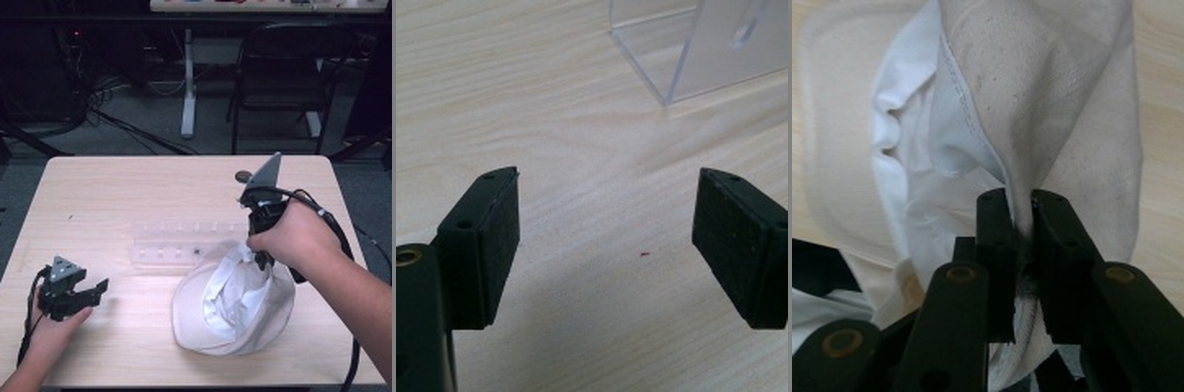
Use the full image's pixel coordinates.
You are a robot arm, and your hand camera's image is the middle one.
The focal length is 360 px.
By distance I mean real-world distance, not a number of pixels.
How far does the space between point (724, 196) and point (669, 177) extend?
6.6 centimetres

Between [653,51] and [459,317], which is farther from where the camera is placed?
[653,51]

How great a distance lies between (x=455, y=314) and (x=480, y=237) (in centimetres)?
1.9

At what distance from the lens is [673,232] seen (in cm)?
14.1

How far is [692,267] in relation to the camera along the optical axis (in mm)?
135

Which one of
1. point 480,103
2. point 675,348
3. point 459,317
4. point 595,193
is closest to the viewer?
point 459,317

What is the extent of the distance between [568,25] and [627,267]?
145 millimetres

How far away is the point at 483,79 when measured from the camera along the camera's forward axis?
177 mm

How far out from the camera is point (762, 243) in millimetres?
75

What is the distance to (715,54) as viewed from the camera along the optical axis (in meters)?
0.157

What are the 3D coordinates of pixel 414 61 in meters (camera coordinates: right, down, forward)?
(-0.091, -0.069, 0.180)

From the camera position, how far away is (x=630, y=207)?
0.478 ft

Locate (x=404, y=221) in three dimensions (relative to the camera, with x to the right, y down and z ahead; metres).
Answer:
(-0.072, 0.010, 0.135)

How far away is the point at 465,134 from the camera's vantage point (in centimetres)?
15.8

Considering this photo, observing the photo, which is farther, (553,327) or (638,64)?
(638,64)

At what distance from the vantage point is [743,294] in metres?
0.082

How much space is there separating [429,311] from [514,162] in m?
0.103
